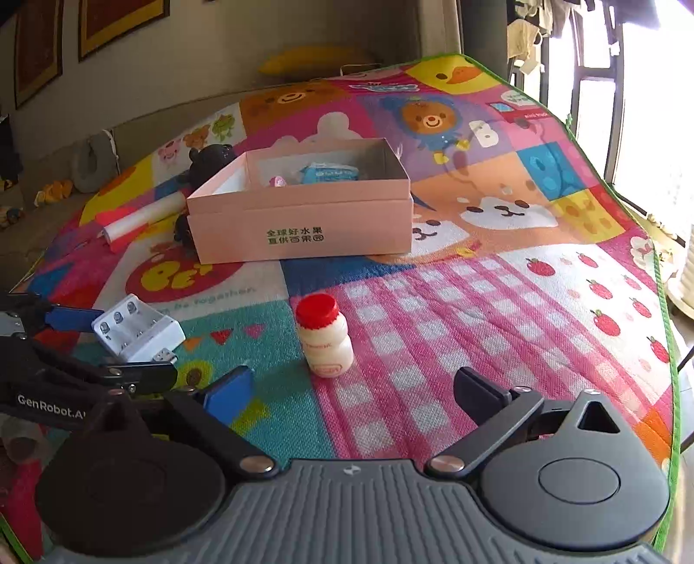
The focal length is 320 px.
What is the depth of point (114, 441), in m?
0.053
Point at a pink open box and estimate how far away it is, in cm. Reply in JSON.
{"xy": [304, 217], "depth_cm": 26.2}
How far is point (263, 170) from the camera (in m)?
0.421
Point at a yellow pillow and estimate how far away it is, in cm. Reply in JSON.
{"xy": [312, 59], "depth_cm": 88.5}
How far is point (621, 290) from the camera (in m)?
0.244
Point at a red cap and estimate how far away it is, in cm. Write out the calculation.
Location: (317, 310)
Opposite edges: (296, 317), (337, 305)
Span in the image = √((337 - 296)² + (317 - 305)²) = 43 px
True span ≈ 2.1 cm
Distance from the camera = focal length · true span / span in the image = 320 · 2.1 / 43 = 15.6 cm
